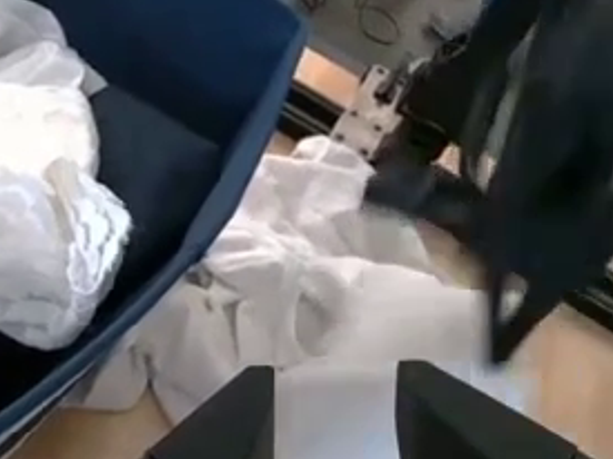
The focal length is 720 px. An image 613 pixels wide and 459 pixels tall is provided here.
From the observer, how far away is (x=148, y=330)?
0.51 metres

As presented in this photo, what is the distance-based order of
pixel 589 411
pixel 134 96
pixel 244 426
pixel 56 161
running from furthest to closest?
pixel 589 411
pixel 134 96
pixel 56 161
pixel 244 426

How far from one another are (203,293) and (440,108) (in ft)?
1.10

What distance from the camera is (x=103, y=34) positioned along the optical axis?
0.48m

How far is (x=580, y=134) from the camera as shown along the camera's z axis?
30.0cm

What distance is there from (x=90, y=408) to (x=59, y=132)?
251 mm

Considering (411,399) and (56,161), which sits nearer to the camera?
(411,399)

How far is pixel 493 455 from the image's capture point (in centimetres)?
7.4

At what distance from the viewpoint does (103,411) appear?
49.4cm

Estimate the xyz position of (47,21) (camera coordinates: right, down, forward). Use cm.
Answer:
(-15.9, -12.8, 44.0)

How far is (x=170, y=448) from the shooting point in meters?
0.07

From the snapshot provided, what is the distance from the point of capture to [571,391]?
0.72m

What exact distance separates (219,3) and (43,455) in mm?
309

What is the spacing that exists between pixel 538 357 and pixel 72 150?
560 mm

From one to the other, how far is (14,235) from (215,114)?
21.6cm

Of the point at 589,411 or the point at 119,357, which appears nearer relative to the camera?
the point at 119,357

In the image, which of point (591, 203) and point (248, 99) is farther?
point (248, 99)

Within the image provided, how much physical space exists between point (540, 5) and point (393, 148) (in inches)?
8.53

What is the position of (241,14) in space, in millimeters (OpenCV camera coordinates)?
(-39, -127, 435)

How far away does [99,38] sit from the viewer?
1.574 feet

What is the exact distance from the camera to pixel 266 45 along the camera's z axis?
0.44 metres

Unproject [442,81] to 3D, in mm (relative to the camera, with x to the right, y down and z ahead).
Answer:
(130, -143, 717)

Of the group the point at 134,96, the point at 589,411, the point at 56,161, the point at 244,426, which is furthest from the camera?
the point at 589,411
